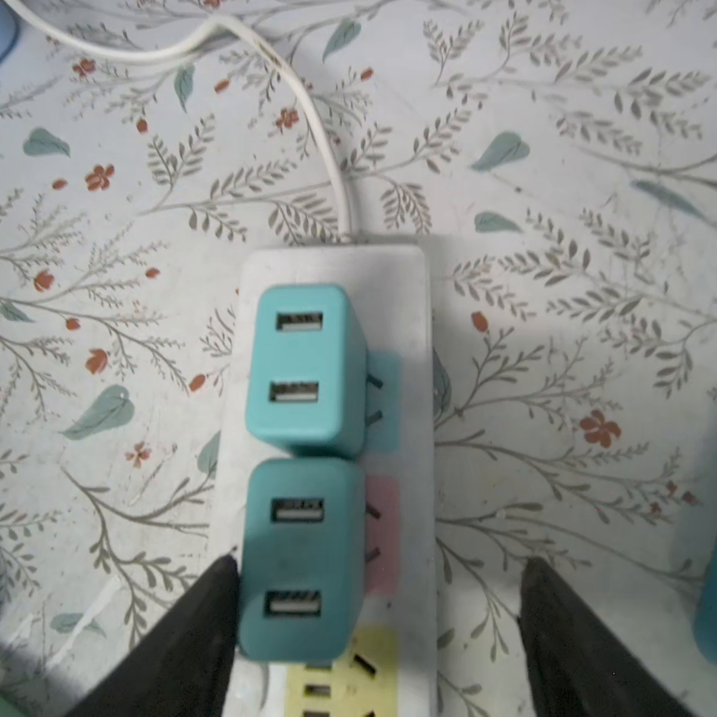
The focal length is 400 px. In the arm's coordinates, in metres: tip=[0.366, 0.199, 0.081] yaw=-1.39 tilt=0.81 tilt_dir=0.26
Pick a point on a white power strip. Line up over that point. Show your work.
White power strip: pixel (381, 275)
Spot straight below the gripper: (387, 556)
Gap right in the image ≈ -0.001 m
Gap up in the image ≈ 0.095 m
Image right, in the arm's axes = (cos(yaw), sin(yaw)) = (cos(-1.39), sin(-1.39)) = (0.180, -0.984)
Image up, in the arm's axes = (-sin(yaw), cos(yaw)) = (0.984, 0.180)
Move = gap right × image right + gap up × image up = -0.001 × (0.180, -0.984) + 0.095 × (0.984, 0.180) = (0.093, 0.018) m
Goal = tip + move = (0.366, 0.199) + (0.093, 0.018) = (0.459, 0.217) m
Distance to move = √(0.093² + 0.018²) = 0.095 m
Already lined up (within 0.02 m)? 0.095 ≥ 0.02, so no
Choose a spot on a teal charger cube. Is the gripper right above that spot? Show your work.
Teal charger cube: pixel (302, 576)
Spot straight below the gripper: (387, 556)
Gap right in the image ≈ -0.016 m
Gap up in the image ≈ 0.002 m
Image right, in the arm's axes = (cos(yaw), sin(yaw)) = (cos(-1.39), sin(-1.39)) = (0.180, -0.984)
Image up, in the arm's axes = (-sin(yaw), cos(yaw)) = (0.984, 0.180)
Move = gap right × image right + gap up × image up = -0.016 × (0.180, -0.984) + 0.002 × (0.984, 0.180) = (-0.001, 0.016) m
Goal = tip + move = (0.366, 0.199) + (-0.001, 0.016) = (0.365, 0.215) m
Distance to move = √((-0.001)² + 0.016²) = 0.016 m
Lined up (within 0.02 m)? 0.016 < 0.02, so yes
